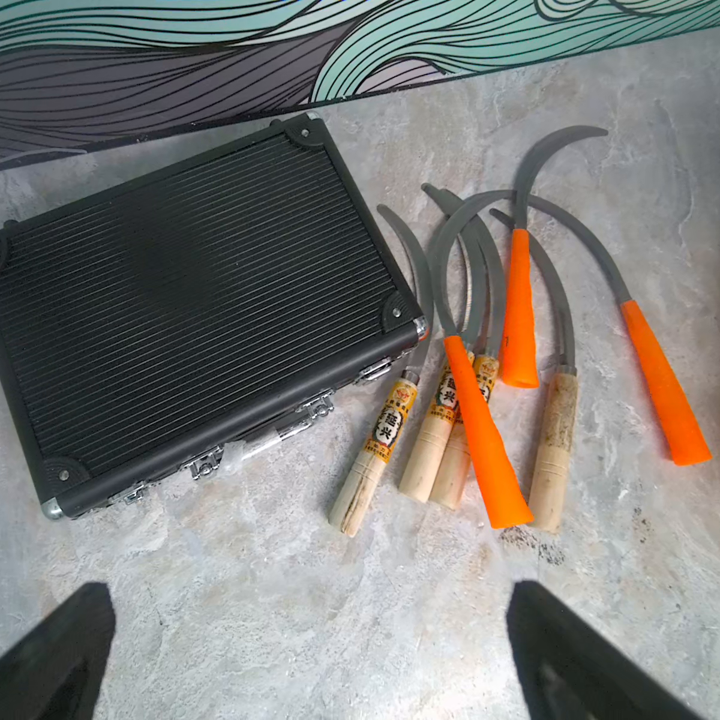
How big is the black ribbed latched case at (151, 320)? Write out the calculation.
Real size: about 29.2 cm
Edges: (3, 387), (374, 222)
Apparent size = sqrt((374 - 3)^2 + (387 - 222)^2) = 406 px
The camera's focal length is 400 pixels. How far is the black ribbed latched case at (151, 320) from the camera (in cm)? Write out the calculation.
Depth = focal length * real size / apparent size = 400 * 29.2 / 406 = 28.8 cm
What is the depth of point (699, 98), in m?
0.452
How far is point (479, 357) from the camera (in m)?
0.352
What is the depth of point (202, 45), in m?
0.357
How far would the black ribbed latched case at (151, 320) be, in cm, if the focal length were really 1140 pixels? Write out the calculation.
Depth = focal length * real size / apparent size = 1140 * 29.2 / 406 = 82.0 cm
